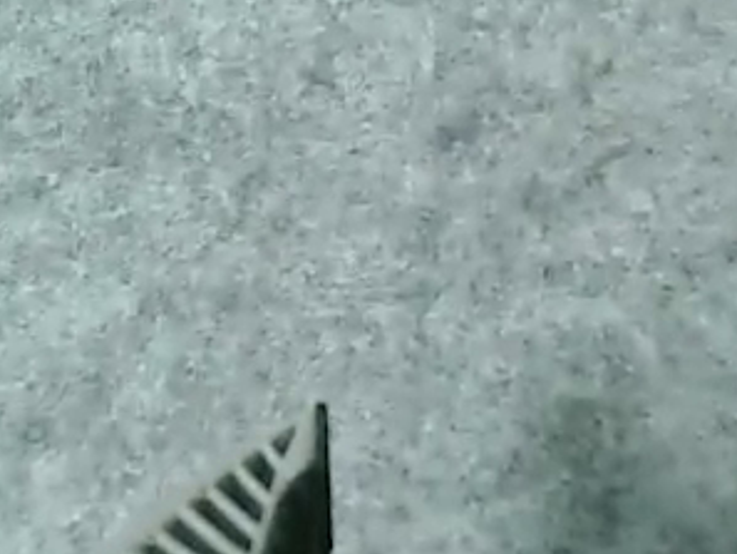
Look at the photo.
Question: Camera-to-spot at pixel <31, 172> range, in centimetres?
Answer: 17.3 centimetres

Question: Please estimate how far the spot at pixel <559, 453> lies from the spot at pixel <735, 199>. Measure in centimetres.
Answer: 4.0 centimetres

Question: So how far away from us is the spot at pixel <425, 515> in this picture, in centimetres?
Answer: 14.7 centimetres

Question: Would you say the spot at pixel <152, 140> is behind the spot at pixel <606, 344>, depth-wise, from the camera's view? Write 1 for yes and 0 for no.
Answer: 1

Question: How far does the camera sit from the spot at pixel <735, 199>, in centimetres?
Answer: 14.5 centimetres

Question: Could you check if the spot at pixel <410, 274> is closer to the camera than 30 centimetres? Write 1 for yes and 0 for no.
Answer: 1

